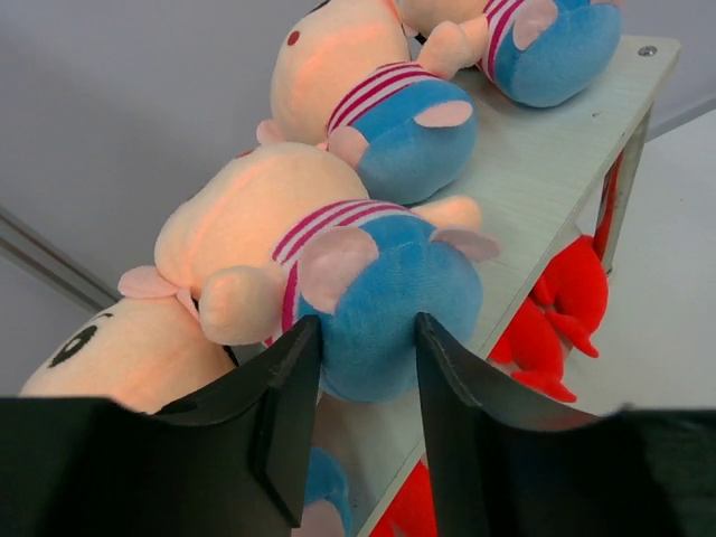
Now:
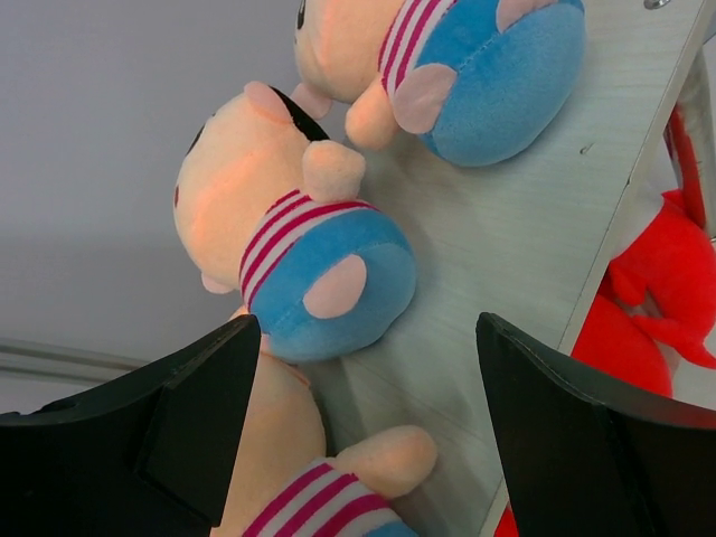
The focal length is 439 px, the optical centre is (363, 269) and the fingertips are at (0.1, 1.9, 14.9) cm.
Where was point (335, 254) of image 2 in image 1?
[447, 96]
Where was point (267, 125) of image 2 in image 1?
[390, 14]
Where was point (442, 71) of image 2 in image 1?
[553, 9]
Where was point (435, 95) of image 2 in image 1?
[541, 24]
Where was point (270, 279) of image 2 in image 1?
[381, 104]
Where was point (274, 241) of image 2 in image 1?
[390, 81]
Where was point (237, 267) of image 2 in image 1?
[335, 103]
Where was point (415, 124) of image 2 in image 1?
[519, 38]
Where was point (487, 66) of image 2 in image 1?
[576, 21]
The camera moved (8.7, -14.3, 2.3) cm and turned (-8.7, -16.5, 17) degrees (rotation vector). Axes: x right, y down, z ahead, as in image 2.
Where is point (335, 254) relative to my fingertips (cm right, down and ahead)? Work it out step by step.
Match in image 1: (447, 96)
Lens distortion: small
Corrected for the turn = (447, 96) rotated by (8.7, 16.5, -17) degrees = (523, -48)
Shift in y = -48 − 254 = -302 px
Pixels from centre = -48 − 269 = -317 px
Depth = (focal length × move down − pixels from centre × move ahead) ÷ shift = (439 × (-14.3) − (-317) × 2.3) ÷ (-302) = (-6277.7 − (-729.1)) ÷ (-302) = -5548.6 ÷ (-302) = 18.4 cm
Right of the camera = (x − centre x) × depth ÷ focal length = (335 − 363) × 18.4 ÷ 439 = -1.2 cm
Down from the camera = (y − centre y) × depth ÷ focal length = (254 − 269) × 18.4 ÷ 439 = -0.6 cm
Offset = (right, down, depth) − fingertips = (-1.2, -0.6, 18.4) − (0.1, 1.9, 14.9) = (-1.3, -2.5, 3.5) cm
Between the fingers? no
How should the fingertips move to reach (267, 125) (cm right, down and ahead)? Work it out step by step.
Match in image 1: (390, 14)
Lens distortion: small
Corrected for the turn = (390, 14) rotated by (8.7, 16.5, -17) degrees = (431, -112)
Shift in y = -112 − 125 = -237 px
Pixels from centre = -112 − 269 = -381 px
Depth = (focal length × move down − pixels from centre × move ahead) ÷ shift = (439 × (-14.3) − (-381) × 2.3) ÷ (-237) = (-6277.7 − (-876.3)) ÷ (-237) = -5401.4 ÷ (-237) = 22.8 cm
Right of the camera = (x − centre x) × depth ÷ focal length = (267 − 363) × 22.8 ÷ 439 = -5.0 cm
Down from the camera = (y − centre y) × depth ÷ focal length = (125 − 269) × 22.8 ÷ 439 = -7.5 cm
Offset = (right, down, depth) − fingertips = (-5.0, -7.5, 22.8) − (0.1, 1.9, 14.9) = (-5.1, -9.4, 7.9) cm
Between the fingers? no
